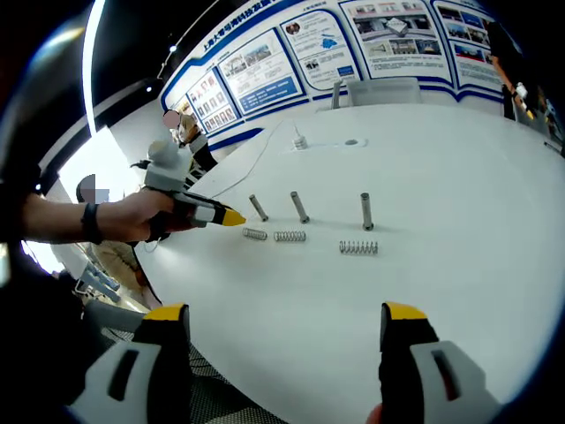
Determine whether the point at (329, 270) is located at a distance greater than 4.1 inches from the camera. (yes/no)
yes
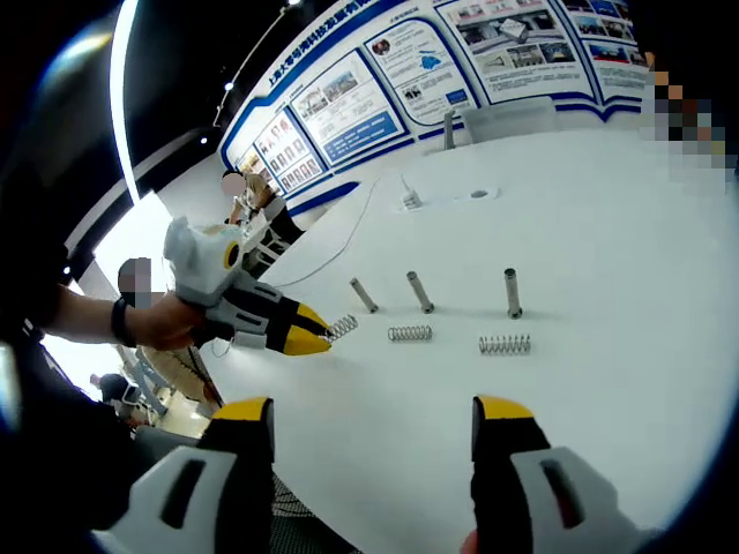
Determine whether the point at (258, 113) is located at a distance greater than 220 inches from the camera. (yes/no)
no
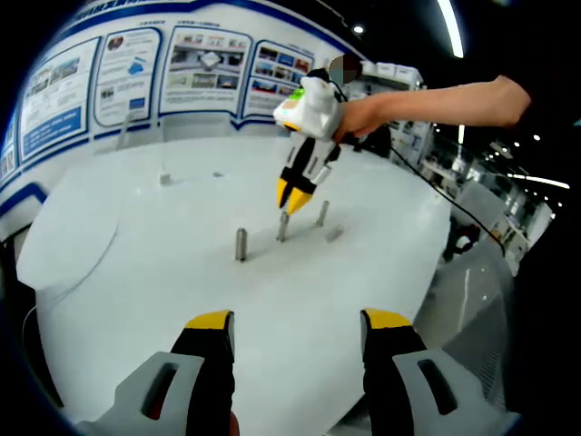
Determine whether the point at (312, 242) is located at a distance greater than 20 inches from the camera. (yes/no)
no
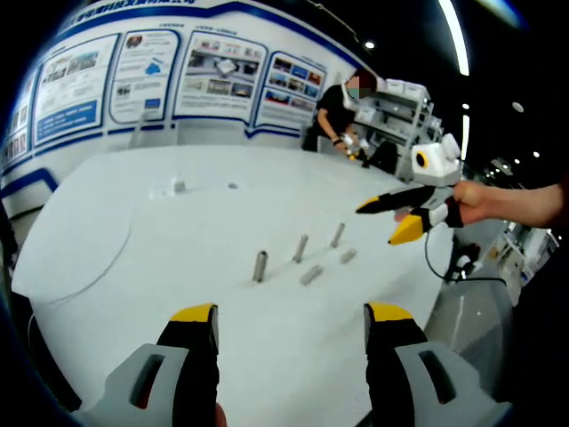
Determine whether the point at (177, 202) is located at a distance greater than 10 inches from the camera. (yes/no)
yes
